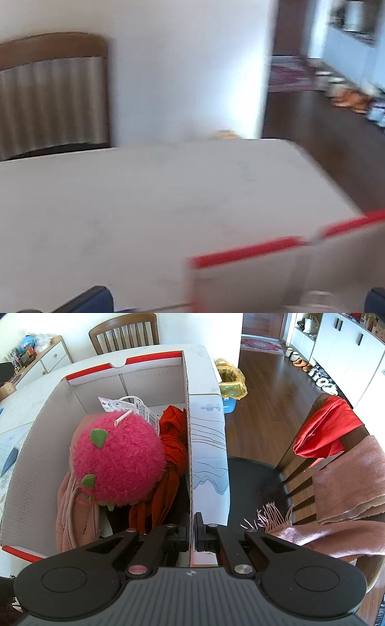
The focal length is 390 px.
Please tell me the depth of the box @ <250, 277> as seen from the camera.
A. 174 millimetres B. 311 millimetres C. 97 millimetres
B
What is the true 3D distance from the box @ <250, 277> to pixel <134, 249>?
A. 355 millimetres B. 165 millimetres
B
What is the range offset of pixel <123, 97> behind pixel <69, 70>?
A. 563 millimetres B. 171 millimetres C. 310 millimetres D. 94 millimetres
B
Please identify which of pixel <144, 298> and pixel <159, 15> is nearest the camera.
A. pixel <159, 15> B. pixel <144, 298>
B
